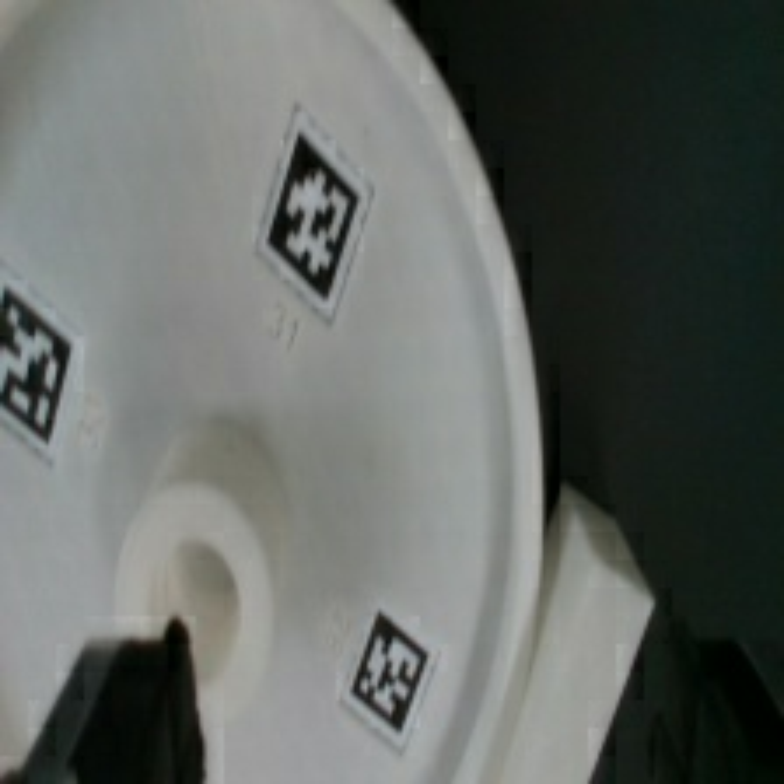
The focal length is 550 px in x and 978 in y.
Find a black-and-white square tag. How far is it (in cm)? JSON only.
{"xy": [320, 204], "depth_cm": 16.3}
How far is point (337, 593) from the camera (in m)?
0.186
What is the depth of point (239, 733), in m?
0.192
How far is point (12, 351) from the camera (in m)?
0.166
